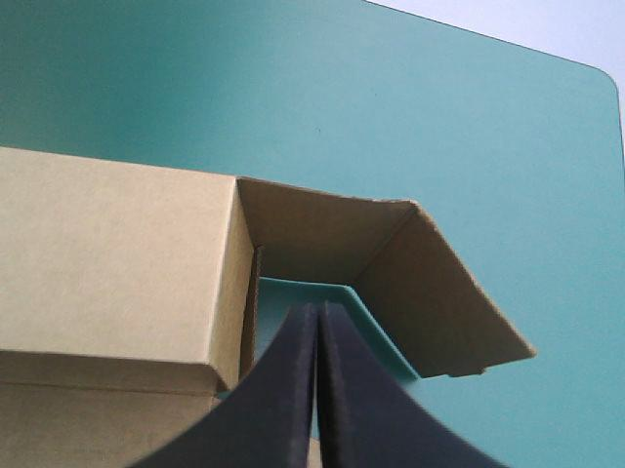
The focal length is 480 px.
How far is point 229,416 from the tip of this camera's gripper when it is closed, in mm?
52

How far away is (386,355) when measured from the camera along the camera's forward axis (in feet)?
1.38

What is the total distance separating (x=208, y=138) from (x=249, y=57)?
0.12m

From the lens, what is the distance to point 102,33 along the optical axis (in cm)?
52.7

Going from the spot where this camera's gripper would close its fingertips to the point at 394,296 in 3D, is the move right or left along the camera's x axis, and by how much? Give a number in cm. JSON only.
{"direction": "right", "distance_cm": 6.5}

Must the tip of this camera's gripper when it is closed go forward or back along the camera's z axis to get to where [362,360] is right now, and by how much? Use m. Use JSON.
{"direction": "back", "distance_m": 0.032}

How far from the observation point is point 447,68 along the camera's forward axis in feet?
1.91

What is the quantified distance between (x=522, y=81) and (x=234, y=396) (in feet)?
2.00

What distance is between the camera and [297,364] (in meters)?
0.09

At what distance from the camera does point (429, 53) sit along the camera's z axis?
1.931 ft

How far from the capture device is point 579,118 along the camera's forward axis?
578 mm

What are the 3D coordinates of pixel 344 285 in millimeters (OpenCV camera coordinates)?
(30, 67, 438)

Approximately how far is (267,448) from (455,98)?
552mm

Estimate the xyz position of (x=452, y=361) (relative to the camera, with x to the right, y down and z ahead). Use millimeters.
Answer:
(105, 112, 361)

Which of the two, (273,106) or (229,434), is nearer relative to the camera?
(229,434)

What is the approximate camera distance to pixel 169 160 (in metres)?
0.47

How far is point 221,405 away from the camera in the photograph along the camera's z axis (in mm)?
74

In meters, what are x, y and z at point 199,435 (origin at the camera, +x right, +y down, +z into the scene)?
(-0.015, 0.031, 0.066)

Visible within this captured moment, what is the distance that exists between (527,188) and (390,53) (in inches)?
8.77

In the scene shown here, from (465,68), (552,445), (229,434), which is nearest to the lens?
(229,434)

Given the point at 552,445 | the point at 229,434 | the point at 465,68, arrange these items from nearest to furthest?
1. the point at 229,434
2. the point at 552,445
3. the point at 465,68

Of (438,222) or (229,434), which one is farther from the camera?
(438,222)

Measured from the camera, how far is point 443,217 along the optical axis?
489 millimetres

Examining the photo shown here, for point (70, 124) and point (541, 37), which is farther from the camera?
point (541, 37)

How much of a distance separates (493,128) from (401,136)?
4.40 inches

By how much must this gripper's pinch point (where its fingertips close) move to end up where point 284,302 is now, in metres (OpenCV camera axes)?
(-0.025, 0.049, 0.303)
